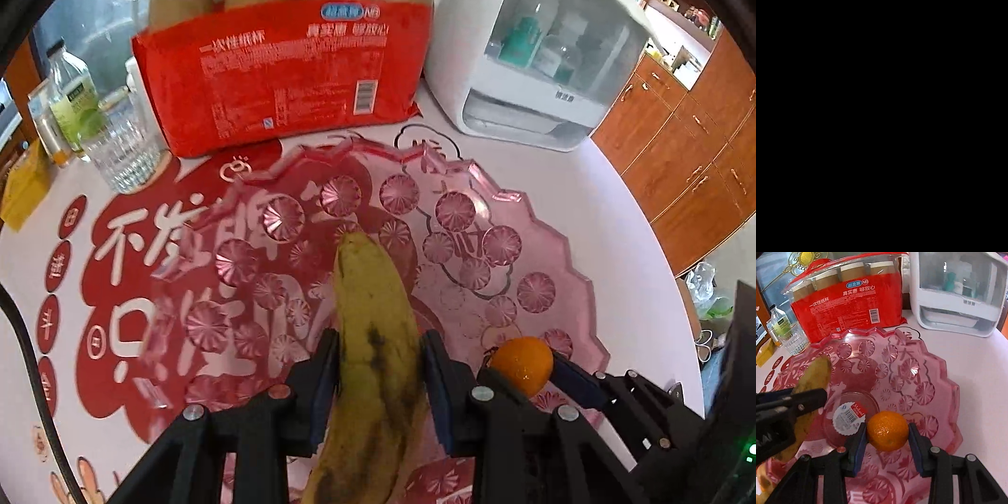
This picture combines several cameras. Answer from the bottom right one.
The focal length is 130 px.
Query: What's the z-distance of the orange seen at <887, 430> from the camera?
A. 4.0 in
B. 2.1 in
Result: A
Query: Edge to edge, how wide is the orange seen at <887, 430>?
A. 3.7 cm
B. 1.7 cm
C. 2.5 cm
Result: A
